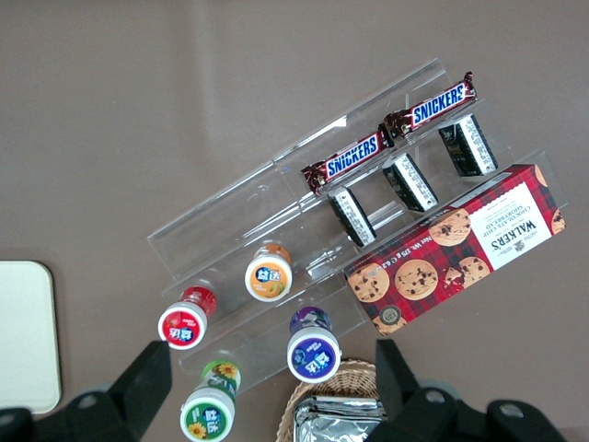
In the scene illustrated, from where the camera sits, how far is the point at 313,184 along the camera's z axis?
0.46 meters

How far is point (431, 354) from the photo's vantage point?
61.7 cm

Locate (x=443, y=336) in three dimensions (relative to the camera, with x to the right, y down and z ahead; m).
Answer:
(0.238, 0.197, 0.611)

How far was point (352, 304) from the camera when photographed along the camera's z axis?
49.1 cm

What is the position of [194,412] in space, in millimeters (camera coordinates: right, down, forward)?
(-117, 215, 407)

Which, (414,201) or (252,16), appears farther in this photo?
(252,16)

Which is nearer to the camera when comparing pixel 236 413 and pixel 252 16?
pixel 252 16

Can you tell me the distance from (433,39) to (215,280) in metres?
0.50

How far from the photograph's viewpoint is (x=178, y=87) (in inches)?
22.10

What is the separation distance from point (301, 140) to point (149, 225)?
10.86 inches

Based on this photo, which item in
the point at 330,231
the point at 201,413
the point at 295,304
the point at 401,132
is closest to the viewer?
the point at 201,413

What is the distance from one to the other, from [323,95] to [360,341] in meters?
0.41

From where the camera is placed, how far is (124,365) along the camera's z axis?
61.7 cm

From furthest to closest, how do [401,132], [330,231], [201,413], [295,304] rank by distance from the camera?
[330,231]
[295,304]
[401,132]
[201,413]

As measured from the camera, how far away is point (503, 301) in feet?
1.99

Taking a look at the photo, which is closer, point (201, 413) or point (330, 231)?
point (201, 413)

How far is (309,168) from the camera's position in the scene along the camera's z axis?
46.1cm

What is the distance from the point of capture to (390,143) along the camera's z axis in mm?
474

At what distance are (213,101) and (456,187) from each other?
397 mm

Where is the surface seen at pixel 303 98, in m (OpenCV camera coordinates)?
(0.005, -0.186, 0.565)

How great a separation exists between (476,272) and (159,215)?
459 millimetres

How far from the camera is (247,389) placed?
55.5cm

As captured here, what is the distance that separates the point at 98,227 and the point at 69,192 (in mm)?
68
